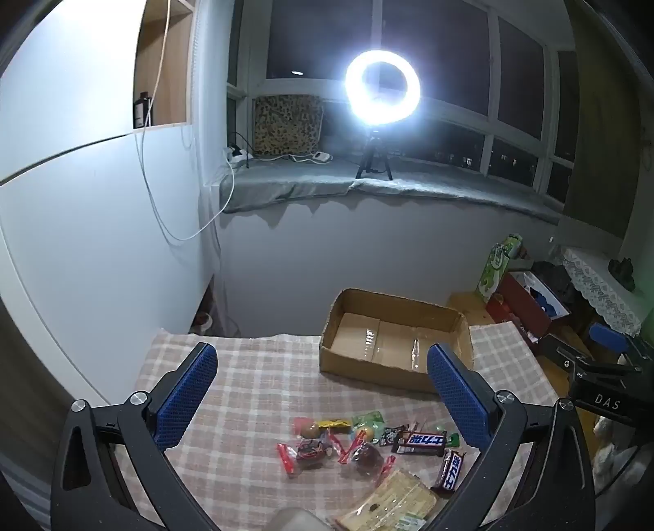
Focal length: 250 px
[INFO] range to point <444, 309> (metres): 0.46
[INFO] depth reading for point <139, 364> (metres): 0.35
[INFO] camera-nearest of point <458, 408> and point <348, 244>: point <458, 408>
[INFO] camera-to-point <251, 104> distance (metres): 1.11
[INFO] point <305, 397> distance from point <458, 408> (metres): 0.33
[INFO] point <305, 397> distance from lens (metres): 0.36
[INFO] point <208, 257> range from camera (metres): 0.79
